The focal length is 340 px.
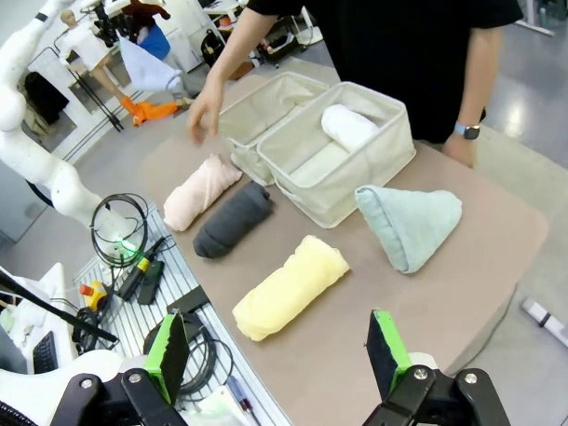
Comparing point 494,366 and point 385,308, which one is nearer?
point 385,308

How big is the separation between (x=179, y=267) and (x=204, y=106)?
0.51 metres

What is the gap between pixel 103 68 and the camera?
311.3cm

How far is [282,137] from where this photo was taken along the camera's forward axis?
77.3 cm

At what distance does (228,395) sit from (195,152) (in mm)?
759

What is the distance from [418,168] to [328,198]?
0.23m

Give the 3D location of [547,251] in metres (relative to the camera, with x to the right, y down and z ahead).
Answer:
(1.202, 0.166, 1.197)

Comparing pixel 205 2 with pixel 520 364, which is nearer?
pixel 520 364

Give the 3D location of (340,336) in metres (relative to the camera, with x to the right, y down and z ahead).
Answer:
(0.099, 0.215, 0.557)

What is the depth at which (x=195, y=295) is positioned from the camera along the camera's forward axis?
0.91 m

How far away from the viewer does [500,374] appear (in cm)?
102.0

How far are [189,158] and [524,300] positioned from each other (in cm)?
143.8

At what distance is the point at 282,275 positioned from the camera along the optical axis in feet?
1.95

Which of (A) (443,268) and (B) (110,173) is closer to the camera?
(A) (443,268)

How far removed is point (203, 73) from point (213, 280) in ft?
11.91

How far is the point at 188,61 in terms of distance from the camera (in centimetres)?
387.5

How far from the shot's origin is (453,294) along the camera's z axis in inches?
20.37

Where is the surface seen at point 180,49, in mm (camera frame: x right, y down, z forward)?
(-1280, -2027, 3727)

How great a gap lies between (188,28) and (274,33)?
135.0cm

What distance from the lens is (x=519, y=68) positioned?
1.96 m

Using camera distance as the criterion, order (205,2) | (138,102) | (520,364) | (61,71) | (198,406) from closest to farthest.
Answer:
(198,406) < (520,364) < (61,71) < (205,2) < (138,102)

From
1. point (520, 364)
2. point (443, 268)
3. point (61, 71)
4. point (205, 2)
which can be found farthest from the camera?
point (205, 2)

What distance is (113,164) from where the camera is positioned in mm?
3309
